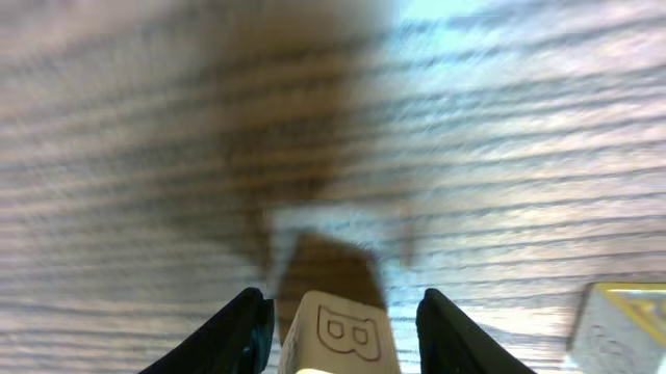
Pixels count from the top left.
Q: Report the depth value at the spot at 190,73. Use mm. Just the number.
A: 87
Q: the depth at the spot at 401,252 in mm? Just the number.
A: 106
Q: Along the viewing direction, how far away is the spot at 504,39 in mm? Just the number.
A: 84
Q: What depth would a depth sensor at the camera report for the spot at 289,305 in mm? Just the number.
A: 113
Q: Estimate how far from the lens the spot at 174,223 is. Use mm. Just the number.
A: 102
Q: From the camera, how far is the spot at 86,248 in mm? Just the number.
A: 106
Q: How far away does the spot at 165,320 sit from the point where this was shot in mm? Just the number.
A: 116
